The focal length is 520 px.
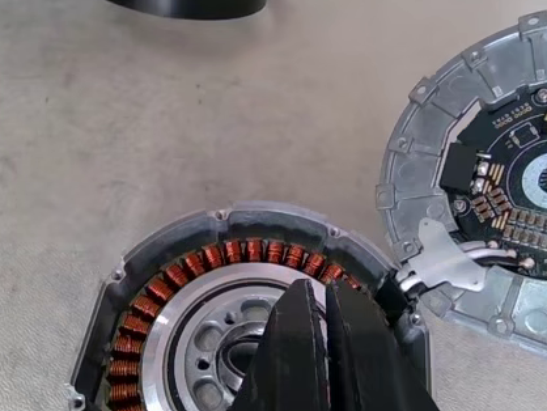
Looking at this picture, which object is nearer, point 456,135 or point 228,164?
point 456,135

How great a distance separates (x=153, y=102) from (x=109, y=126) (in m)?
0.022

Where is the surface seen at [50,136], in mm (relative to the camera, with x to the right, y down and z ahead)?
(-86, -27, 197)

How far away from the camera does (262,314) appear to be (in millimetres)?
124

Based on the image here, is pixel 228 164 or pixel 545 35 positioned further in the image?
pixel 228 164

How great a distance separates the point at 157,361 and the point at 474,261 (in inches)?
3.26

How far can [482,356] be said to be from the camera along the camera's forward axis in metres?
0.164

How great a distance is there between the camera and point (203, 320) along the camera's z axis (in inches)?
5.01

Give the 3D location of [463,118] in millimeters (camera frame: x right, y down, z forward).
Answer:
(53, -24, 145)

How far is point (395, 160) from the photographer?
14.9 centimetres

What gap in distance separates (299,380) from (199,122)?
0.157 m

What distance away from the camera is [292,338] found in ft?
0.250

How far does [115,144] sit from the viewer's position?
0.198 metres

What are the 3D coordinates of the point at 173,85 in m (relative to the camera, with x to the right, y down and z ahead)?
(-0.043, -0.051, 0.221)

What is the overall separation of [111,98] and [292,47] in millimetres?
89

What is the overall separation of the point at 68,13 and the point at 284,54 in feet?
0.339

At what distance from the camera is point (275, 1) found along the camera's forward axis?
10.49 inches

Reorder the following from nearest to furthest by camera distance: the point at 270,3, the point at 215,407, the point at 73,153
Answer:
1. the point at 215,407
2. the point at 73,153
3. the point at 270,3

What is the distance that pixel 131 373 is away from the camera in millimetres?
127

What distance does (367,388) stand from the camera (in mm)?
67

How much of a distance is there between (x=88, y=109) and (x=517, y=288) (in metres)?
0.168

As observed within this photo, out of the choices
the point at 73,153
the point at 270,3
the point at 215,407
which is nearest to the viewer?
the point at 215,407

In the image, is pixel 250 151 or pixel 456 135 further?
pixel 250 151
